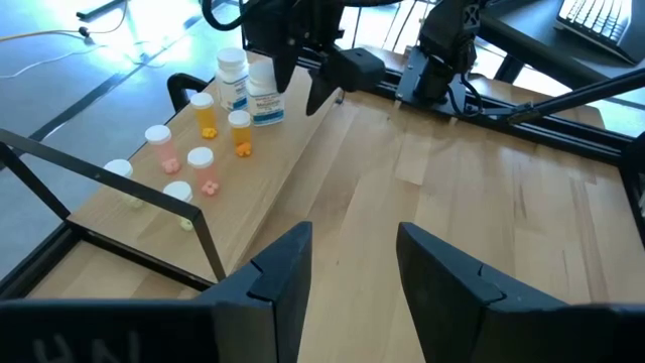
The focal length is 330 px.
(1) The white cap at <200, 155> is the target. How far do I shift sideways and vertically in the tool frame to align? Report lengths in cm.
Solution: The gripper should go 14.7 centimetres to the left and 3.6 centimetres down.
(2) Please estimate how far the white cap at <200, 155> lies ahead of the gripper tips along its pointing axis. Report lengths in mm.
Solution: Close to 247 millimetres.
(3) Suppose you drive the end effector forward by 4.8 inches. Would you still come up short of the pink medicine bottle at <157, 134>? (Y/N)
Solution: Y
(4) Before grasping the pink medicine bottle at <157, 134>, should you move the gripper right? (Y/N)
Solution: N
